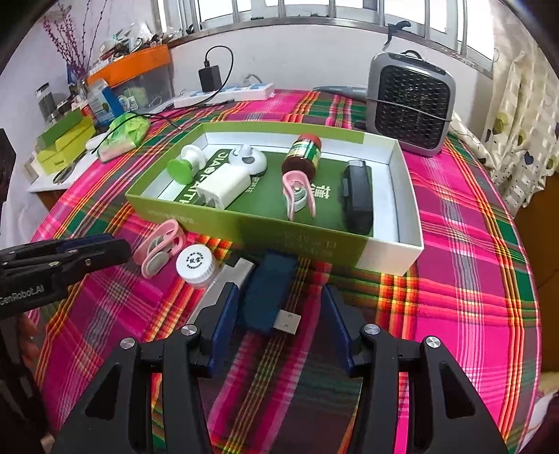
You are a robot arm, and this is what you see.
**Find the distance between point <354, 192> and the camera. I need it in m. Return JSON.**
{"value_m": 0.149}

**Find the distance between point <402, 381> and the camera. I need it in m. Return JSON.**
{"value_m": 0.089}

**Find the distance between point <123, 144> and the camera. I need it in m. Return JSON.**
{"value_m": 0.287}

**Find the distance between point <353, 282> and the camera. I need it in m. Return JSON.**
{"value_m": 0.134}

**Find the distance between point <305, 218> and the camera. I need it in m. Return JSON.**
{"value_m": 0.170}

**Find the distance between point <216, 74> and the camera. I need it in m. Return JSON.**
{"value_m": 0.394}

